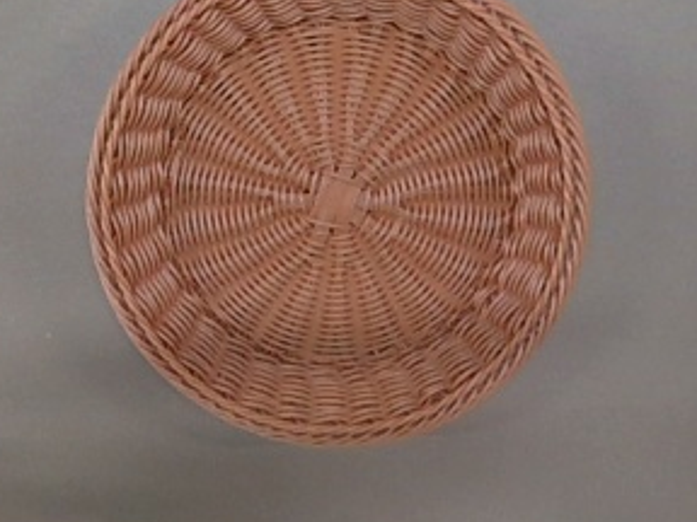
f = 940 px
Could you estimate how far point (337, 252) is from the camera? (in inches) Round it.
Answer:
24
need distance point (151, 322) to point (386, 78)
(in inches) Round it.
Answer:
8
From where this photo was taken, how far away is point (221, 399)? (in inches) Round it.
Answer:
23
